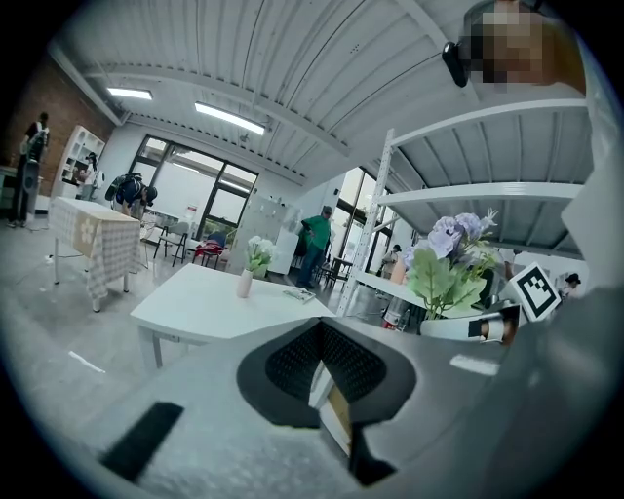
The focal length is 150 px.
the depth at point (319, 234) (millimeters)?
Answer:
Around 2829 millimeters.
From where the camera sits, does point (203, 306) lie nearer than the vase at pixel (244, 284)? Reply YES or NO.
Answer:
YES.
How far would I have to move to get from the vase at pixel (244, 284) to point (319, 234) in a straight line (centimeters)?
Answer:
Around 230.1 centimeters.
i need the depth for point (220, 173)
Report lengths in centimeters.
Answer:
Around 320.0 centimeters.
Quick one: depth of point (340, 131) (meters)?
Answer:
Around 1.907 meters.
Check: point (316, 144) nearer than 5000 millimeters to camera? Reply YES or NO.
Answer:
YES.
